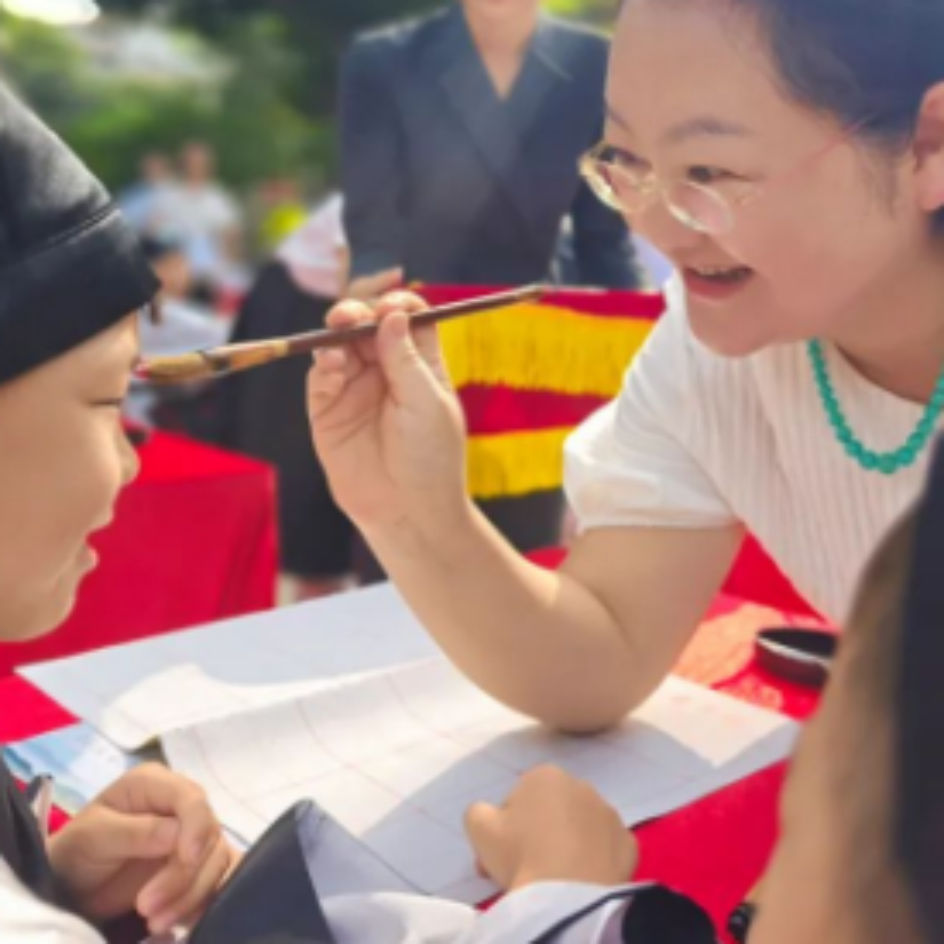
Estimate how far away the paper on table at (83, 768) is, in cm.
97.7
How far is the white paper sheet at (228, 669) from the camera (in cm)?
116.1
